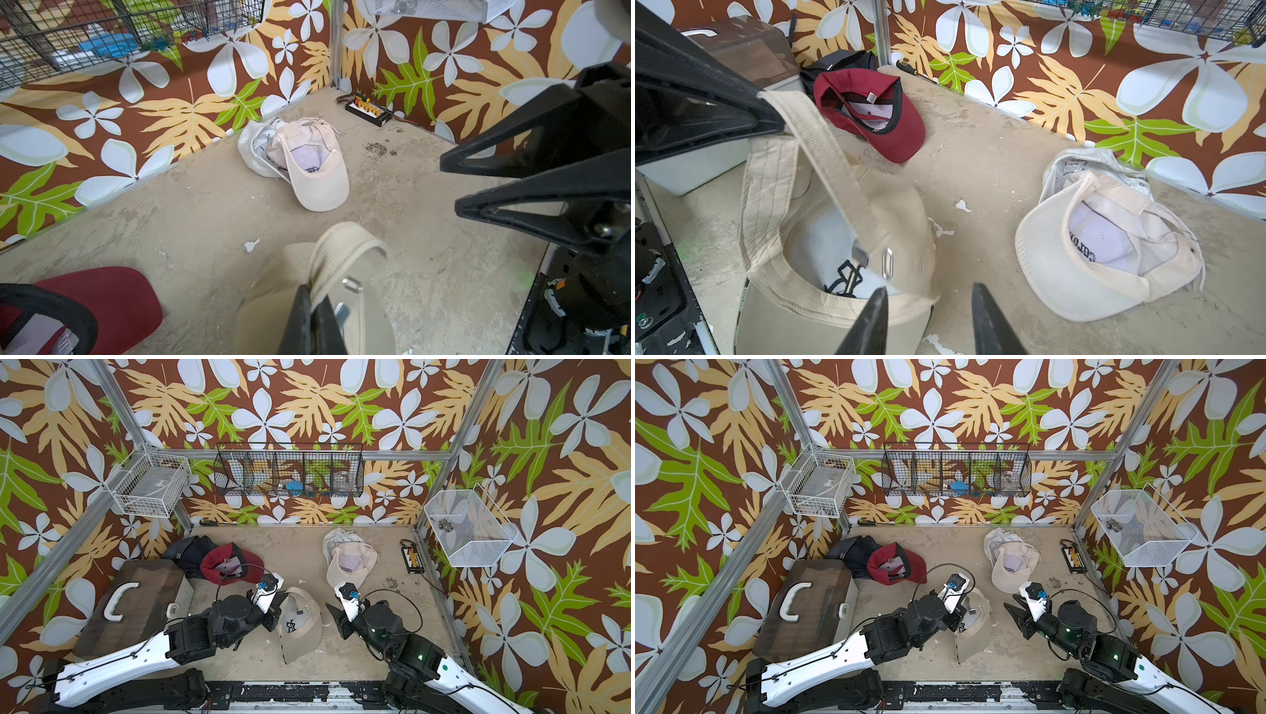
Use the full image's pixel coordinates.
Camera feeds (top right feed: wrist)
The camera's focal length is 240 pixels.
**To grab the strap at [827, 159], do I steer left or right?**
Left, as far as I can tell.

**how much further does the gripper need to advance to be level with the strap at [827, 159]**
0.048 m ahead.

